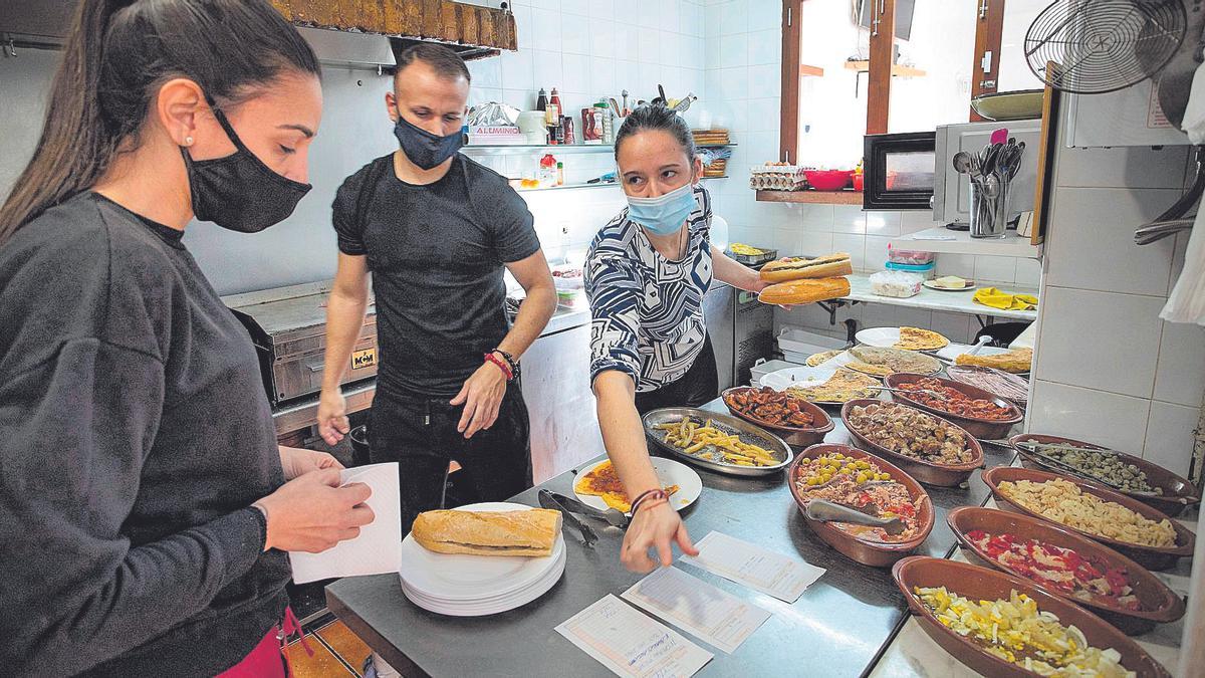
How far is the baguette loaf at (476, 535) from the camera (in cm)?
136.2
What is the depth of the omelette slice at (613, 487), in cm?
164.2
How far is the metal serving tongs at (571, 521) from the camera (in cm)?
155.0
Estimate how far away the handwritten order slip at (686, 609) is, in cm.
126.2
